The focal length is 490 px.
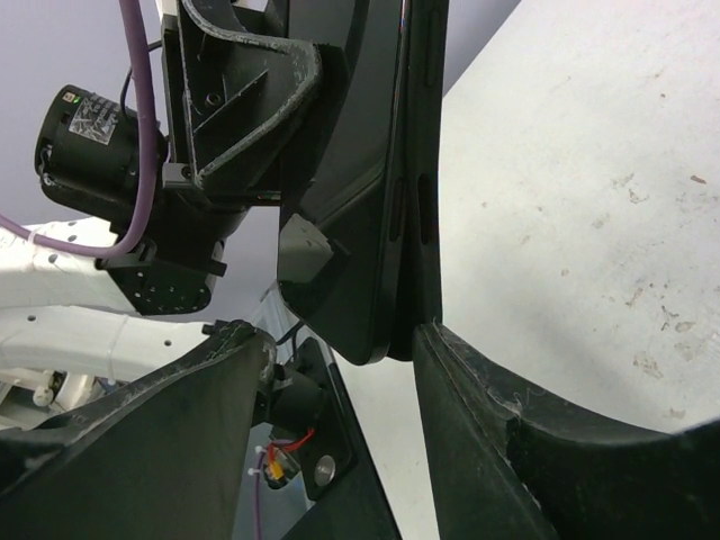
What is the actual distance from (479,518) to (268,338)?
1.382ft

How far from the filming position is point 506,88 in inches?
22.70

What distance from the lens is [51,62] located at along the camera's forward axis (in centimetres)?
55.4

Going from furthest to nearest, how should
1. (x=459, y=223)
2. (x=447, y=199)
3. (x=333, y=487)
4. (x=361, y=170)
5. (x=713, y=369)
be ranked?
(x=447, y=199) > (x=459, y=223) > (x=333, y=487) > (x=713, y=369) > (x=361, y=170)

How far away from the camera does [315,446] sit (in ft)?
1.692

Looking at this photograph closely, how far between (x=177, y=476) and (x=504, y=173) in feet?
1.593

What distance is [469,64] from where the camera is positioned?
696 millimetres

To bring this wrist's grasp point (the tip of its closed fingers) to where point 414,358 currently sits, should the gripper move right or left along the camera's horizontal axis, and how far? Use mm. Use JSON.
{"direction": "right", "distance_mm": 23}

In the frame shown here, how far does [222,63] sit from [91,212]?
145mm

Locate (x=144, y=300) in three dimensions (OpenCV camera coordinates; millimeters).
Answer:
(-153, 22, 341)

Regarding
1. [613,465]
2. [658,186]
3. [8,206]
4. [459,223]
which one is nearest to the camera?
[613,465]

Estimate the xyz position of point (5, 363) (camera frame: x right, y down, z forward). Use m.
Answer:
(-0.321, 0.085, 0.428)

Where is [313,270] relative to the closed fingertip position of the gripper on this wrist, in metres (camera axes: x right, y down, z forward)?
(-0.008, -0.018, 0.018)

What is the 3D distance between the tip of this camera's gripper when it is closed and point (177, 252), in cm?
19.7

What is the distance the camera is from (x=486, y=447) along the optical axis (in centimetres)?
7.9

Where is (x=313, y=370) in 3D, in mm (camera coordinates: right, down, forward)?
(-56, 121, 586)

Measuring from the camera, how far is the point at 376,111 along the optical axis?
130mm

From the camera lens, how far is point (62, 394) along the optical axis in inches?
52.27

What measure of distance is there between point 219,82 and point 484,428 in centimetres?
18.7

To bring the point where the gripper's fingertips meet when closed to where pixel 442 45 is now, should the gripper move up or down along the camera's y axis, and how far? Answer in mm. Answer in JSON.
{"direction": "up", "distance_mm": 75}

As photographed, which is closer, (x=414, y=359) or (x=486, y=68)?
(x=414, y=359)

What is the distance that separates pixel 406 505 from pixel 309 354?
24.4 centimetres

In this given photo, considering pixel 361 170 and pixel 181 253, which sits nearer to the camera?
pixel 361 170

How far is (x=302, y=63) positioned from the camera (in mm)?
151

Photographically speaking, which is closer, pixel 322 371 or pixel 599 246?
pixel 599 246

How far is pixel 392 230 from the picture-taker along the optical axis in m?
0.129

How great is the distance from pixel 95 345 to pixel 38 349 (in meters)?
0.047
